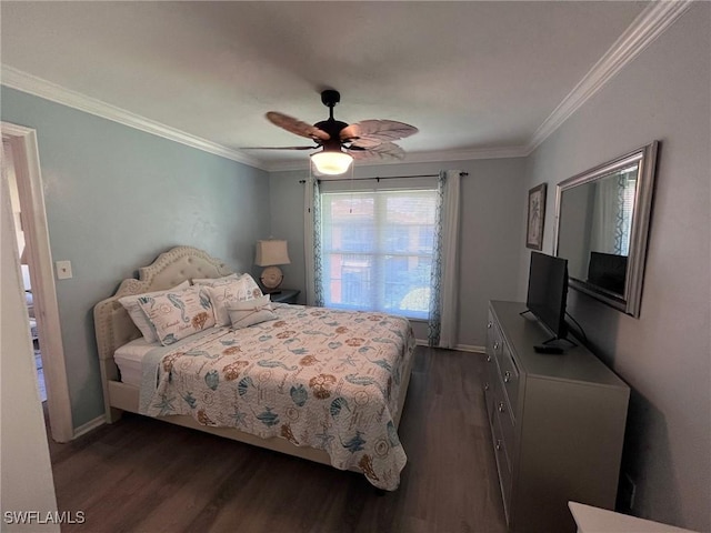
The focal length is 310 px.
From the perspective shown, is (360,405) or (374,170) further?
(374,170)

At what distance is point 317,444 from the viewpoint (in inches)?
68.9

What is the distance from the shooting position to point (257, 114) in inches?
96.5

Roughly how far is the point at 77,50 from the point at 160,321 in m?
1.70

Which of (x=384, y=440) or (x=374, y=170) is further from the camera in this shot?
(x=374, y=170)

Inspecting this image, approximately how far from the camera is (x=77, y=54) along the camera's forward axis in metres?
1.62

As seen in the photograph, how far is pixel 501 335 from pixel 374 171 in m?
2.60

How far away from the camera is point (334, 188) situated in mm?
4105

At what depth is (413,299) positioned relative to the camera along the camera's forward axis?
4020 millimetres

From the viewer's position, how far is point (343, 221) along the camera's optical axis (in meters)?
4.18

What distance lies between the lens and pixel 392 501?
1727 mm

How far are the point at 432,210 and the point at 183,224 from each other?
9.14ft

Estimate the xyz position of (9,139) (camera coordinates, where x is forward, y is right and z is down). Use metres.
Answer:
(1.89, -2.13, -0.78)

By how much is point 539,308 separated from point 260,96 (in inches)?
94.6

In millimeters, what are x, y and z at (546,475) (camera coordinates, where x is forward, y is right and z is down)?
(1406, 873, 960)

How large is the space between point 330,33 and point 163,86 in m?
1.24

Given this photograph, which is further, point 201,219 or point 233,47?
point 201,219

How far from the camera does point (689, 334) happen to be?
1.10 m

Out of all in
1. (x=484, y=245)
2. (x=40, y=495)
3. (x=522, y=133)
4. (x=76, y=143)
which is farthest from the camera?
(x=484, y=245)

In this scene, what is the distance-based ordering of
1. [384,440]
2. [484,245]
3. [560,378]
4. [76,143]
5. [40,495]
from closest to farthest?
1. [40,495]
2. [560,378]
3. [384,440]
4. [76,143]
5. [484,245]

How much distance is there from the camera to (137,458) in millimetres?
2035

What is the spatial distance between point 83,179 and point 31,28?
105 centimetres

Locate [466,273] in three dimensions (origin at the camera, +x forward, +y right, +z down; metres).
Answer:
(3.75, 1.35, 0.09)
